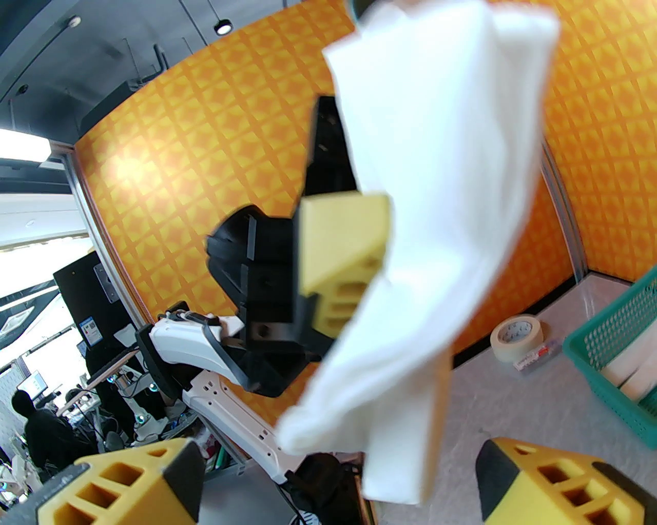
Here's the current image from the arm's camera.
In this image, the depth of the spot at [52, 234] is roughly 269.3 cm.
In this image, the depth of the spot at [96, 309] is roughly 72.6 cm.
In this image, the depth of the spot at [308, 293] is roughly 11.2 cm.
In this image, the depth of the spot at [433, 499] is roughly 42.5 cm.
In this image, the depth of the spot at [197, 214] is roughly 68.2 cm.
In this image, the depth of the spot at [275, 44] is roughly 62.1 cm.
